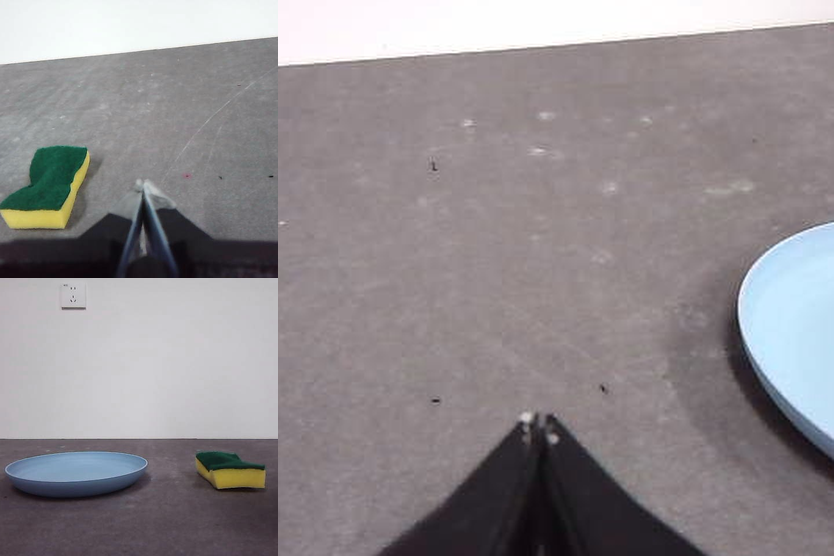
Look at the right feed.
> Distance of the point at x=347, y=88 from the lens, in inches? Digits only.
25.4
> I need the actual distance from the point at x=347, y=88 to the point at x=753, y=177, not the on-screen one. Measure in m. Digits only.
0.375
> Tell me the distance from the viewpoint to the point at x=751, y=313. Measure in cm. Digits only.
31.7
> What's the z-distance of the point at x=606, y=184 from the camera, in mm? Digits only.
473
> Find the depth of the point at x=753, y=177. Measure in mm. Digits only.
477
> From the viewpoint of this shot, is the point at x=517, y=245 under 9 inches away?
No
